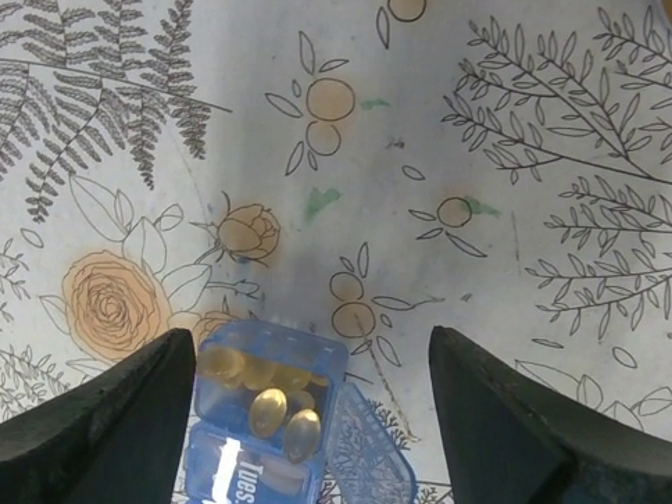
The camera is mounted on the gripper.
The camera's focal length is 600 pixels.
Query: What's the z-distance of point (604, 186) from the camera in mm? Tell me briefly.
Result: Close to 145 millimetres.
Query: What depth would a depth sensor at the camera report for point (204, 207) in mm? Tell me briefly.
Result: Maybe 174 millimetres.
Query: What depth would a depth sensor at the camera report for point (268, 103) in mm? Tell me briefly.
Result: 160 millimetres.
Query: Point (78, 350) to point (604, 186), how far in mm? Tell me briefly.
Result: Roughly 170 millimetres in a straight line.
Query: Is the distance from the camera to point (182, 354) greater than the distance to point (318, 179)? Reply YES or NO.
Result: NO
